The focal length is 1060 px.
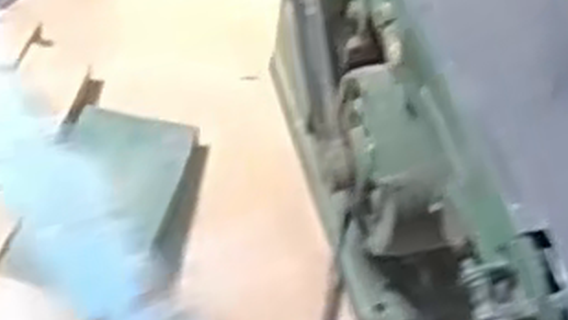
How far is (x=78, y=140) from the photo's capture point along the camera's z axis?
0.872 metres

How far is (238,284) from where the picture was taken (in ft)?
2.776

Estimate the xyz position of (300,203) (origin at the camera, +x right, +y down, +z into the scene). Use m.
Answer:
(0.014, 0.037, 0.905)

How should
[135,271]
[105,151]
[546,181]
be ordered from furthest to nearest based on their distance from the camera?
[105,151] → [546,181] → [135,271]

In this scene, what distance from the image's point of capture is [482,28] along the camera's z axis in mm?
649

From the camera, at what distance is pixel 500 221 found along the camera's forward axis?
611 millimetres

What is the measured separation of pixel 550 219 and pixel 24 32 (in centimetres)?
56.6

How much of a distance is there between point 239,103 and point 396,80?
0.262 metres

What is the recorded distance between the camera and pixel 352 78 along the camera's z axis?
0.775 meters

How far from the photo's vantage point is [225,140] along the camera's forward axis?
0.941 m

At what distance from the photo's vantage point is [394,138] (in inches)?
29.15

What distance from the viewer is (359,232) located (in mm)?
833

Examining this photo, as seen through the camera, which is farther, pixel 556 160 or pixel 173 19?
pixel 173 19

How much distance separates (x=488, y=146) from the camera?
2.021 feet

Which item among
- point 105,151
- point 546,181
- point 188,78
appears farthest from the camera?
point 188,78

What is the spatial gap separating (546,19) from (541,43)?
0.056 feet

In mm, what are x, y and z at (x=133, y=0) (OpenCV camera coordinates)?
(-147, -155, 1023)

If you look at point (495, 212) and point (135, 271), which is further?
point (495, 212)

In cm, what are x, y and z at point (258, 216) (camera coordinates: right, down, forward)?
(-2.2, 4.7, 89.2)

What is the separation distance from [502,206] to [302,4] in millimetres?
243

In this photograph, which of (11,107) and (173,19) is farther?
(173,19)

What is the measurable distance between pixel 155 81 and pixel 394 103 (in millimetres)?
307

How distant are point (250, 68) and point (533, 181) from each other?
0.428m
